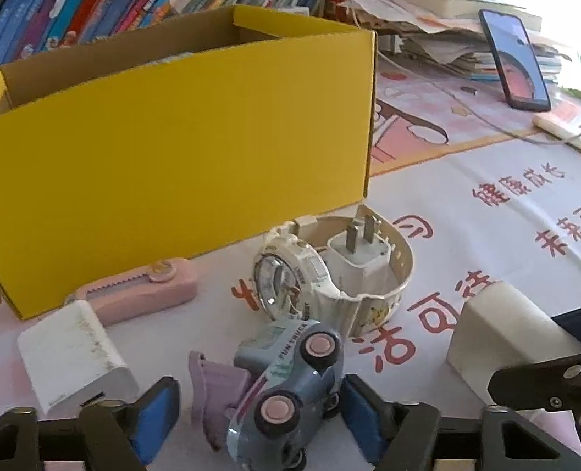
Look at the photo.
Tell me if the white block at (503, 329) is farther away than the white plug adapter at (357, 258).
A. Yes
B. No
B. No
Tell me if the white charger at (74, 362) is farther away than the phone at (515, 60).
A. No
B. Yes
A. No
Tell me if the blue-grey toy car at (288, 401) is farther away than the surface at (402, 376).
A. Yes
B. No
B. No
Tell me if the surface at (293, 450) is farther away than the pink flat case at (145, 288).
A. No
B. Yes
A. No
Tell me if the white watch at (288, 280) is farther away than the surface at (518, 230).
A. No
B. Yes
A. No
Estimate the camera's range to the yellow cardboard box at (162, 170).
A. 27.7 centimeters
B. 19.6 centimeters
B. 19.6 centimeters
